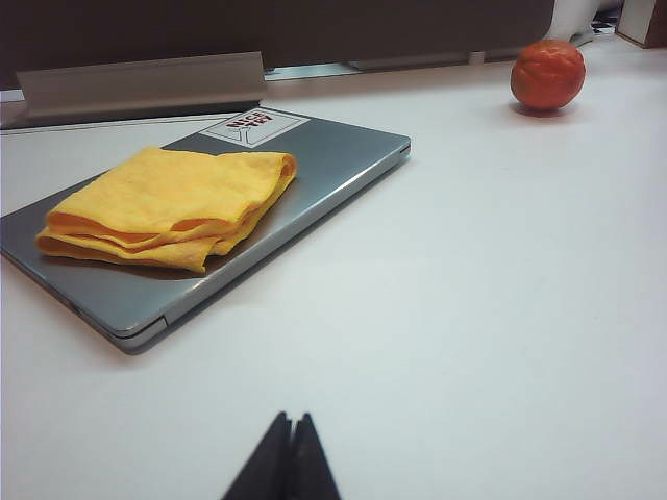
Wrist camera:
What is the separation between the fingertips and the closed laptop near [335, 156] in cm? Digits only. 38.1
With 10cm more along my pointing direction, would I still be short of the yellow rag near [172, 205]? Yes.
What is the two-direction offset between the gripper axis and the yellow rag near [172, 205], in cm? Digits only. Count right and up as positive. (-11.8, -7.3)
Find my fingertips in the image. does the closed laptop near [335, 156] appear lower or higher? Higher.
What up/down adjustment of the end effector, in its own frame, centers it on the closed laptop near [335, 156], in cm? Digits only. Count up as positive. -8.1
